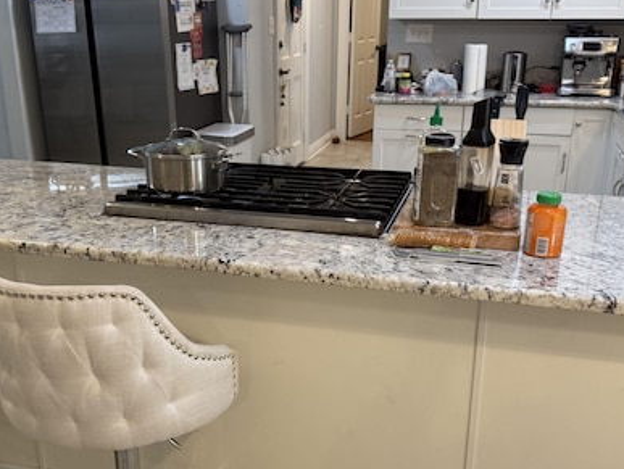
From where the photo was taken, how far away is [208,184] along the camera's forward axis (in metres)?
2.05

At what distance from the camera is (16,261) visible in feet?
6.41

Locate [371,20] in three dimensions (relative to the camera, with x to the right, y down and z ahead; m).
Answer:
(0.64, -2.33, 8.23)

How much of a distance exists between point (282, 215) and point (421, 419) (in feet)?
2.00

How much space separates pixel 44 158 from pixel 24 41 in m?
0.68

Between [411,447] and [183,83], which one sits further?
[183,83]

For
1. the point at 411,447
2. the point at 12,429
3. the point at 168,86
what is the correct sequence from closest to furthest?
the point at 411,447, the point at 12,429, the point at 168,86

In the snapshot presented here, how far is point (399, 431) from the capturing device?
71.6 inches

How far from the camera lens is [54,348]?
1.41 metres

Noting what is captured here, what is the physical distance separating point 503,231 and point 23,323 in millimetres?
1103

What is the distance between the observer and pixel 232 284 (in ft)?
5.94

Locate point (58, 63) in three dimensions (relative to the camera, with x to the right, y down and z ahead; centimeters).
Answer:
(-142, -96, 414)

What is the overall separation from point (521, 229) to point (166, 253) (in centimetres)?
86

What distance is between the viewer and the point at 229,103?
4.89 meters

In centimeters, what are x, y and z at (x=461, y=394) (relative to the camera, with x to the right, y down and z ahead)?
(36, 38, 175)

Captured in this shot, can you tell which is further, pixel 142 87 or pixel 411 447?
pixel 142 87

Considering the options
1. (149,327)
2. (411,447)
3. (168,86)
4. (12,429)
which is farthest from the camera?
(168,86)

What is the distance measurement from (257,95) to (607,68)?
230 centimetres

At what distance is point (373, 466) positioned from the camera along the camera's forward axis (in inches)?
73.3

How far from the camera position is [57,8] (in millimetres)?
4030

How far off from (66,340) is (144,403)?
0.68 ft

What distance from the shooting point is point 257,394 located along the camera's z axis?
1891 mm

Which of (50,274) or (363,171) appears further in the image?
(363,171)
